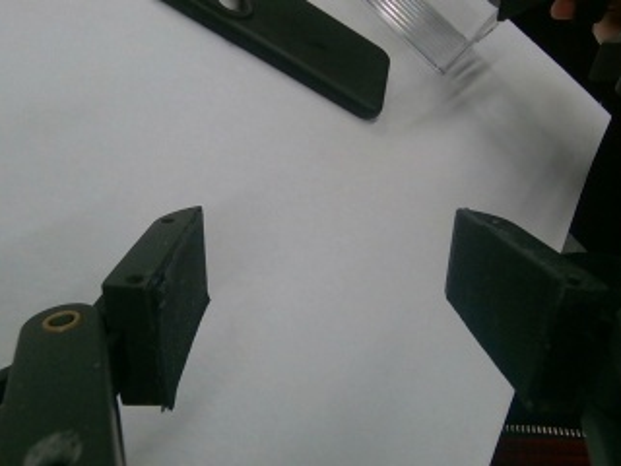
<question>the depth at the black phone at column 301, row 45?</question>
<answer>It's about 10.5 inches away.</answer>
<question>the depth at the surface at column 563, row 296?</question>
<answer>It's about 3.0 inches away.</answer>
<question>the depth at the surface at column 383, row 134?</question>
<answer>It's about 10.9 inches away.</answer>
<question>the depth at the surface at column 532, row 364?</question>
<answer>It's about 3.2 inches away.</answer>
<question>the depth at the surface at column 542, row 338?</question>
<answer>It's about 3.1 inches away.</answer>
